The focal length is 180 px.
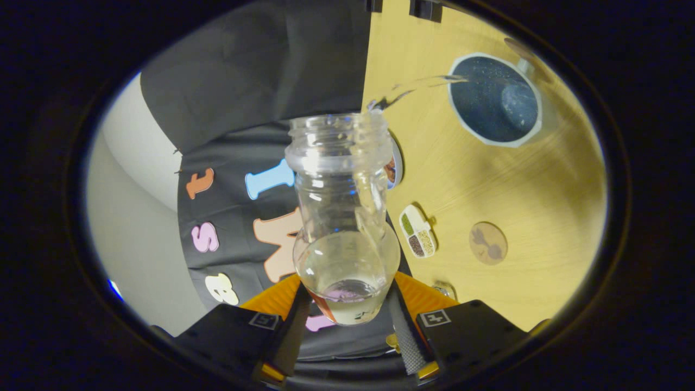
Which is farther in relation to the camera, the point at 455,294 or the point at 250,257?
the point at 250,257

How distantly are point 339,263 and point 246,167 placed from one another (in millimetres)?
1023

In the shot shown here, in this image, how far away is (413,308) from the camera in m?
0.082

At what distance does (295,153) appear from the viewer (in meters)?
0.067

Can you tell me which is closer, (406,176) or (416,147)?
(416,147)

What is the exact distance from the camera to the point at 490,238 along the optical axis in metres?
0.211

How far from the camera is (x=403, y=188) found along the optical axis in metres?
0.474

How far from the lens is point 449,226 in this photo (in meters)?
0.317

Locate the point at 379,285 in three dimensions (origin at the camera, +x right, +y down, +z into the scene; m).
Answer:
(0.015, 0.054, 0.091)

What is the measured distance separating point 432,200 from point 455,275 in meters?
0.201

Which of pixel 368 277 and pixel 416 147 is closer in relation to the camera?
pixel 368 277

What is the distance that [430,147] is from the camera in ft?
1.016

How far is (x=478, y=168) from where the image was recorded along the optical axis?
0.699 feet

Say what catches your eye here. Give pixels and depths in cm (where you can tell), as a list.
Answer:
- cup (495, 100)
- bottle (343, 217)
- coaster (488, 243): 21.5 cm
- light wooden table (516, 189)

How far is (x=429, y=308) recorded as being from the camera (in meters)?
0.079

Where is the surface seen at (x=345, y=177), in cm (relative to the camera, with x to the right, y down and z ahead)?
(-0.3, -1.1, 6.8)

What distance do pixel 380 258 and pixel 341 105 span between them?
1045 mm
